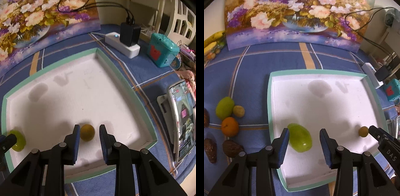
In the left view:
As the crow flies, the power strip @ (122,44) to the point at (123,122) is 21cm.
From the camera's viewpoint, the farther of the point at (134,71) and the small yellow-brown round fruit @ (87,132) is the point at (134,71).
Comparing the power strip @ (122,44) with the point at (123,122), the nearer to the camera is the point at (123,122).
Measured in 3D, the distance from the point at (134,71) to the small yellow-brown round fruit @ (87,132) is 18cm.
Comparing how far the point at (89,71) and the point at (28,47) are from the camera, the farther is the point at (28,47).
